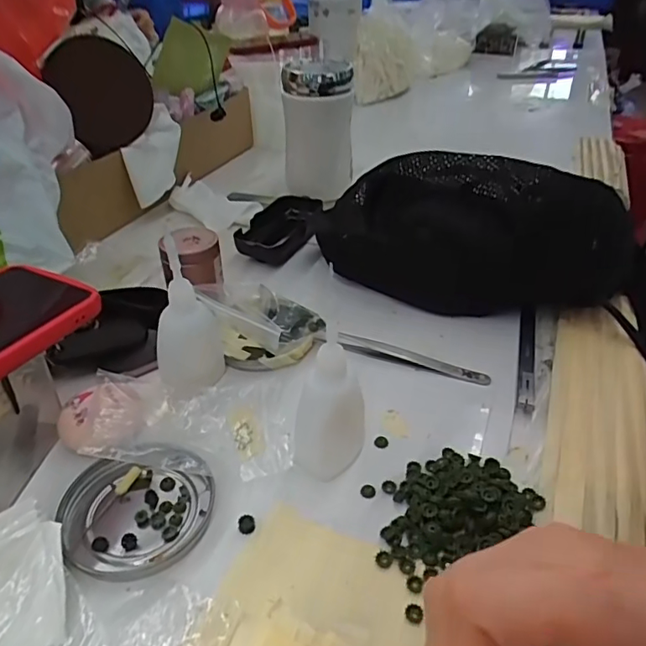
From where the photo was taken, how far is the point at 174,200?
24.00 inches

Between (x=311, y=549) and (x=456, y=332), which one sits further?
(x=456, y=332)

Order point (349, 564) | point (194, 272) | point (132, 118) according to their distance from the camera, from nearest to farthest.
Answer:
point (349, 564) < point (194, 272) < point (132, 118)

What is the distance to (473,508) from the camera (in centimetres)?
27.9

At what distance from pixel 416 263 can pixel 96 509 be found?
0.915ft

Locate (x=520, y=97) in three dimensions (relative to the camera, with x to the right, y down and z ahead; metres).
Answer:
(0.458, -0.522, 1.251)

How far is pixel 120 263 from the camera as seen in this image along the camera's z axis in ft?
1.683

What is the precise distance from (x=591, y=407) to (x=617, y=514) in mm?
83

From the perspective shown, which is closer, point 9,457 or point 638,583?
point 638,583

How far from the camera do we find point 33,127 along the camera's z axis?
0.440 metres

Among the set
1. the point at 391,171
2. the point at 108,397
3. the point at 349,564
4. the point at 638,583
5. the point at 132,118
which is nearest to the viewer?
the point at 638,583

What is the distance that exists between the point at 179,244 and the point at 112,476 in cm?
18.0

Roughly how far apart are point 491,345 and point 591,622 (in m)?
0.260

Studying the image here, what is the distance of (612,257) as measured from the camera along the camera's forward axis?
413mm

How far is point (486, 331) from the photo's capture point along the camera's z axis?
1.384 feet

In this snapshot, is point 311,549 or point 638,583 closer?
point 638,583

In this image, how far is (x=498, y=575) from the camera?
0.172m

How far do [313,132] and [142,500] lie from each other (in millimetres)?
429

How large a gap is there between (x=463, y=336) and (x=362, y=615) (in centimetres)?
23.0

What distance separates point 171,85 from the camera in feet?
2.067

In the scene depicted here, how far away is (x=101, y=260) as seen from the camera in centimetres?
51.3

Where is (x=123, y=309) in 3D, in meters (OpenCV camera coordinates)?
(-0.154, -0.010, 0.416)

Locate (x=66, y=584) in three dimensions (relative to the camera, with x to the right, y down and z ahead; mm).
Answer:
(-118, 120, 248)
